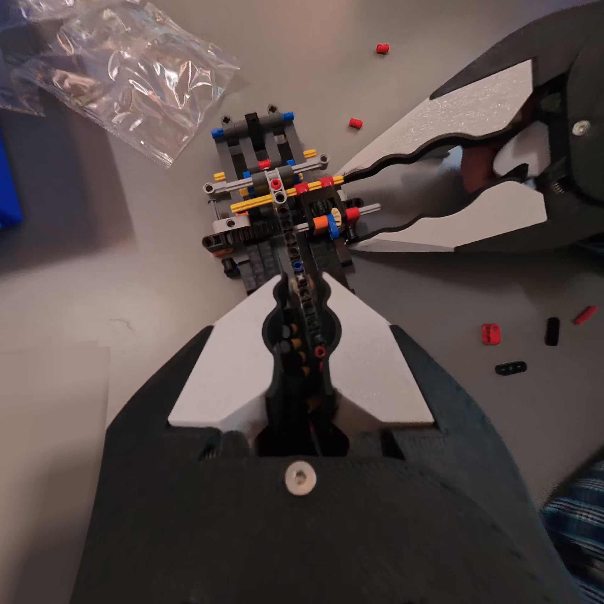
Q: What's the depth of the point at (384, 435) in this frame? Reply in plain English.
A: The camera is 6.2 centimetres from the point at (384, 435).
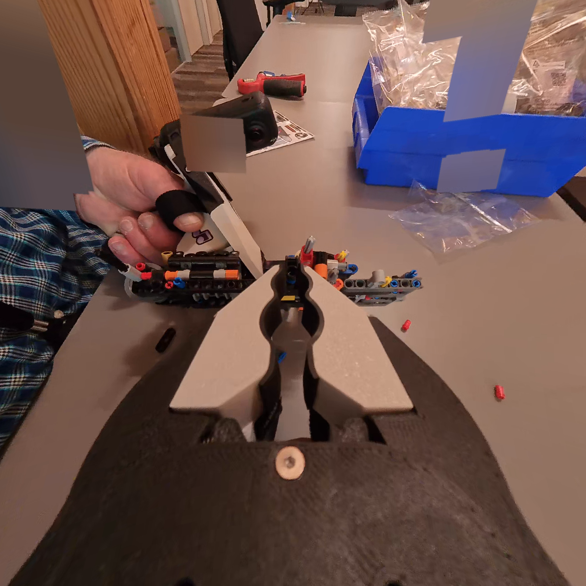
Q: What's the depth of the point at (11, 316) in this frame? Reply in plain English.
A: The camera is 17.7 centimetres from the point at (11, 316).
